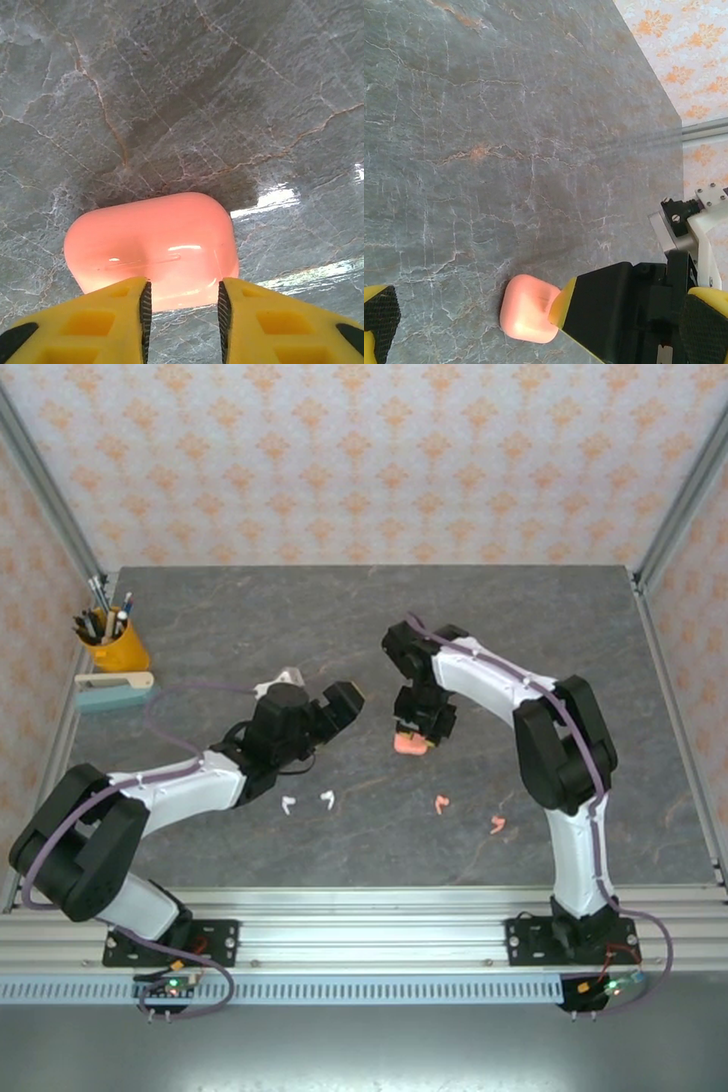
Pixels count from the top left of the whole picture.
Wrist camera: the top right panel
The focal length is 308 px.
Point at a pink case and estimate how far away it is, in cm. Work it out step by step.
Location: (528, 308)
Endpoints: (525, 340), (537, 278)
Span in pixels = sqrt((537 - 525)^2 + (340 - 278)^2) = 63 px
True span ≈ 4.4 cm
Depth = focal length * true span / span in pixels = 308 * 4.4 / 63 = 21.5 cm
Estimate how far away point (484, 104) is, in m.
0.233
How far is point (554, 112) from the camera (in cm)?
30.6
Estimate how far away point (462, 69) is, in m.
0.219
